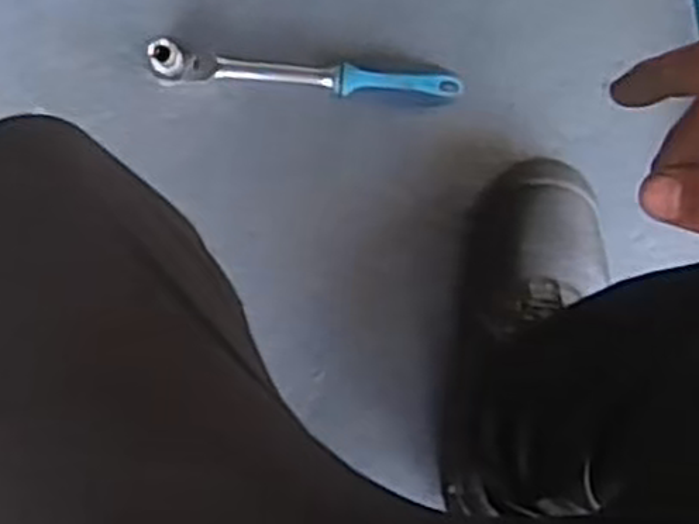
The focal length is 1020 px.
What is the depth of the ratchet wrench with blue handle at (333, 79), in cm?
79.8
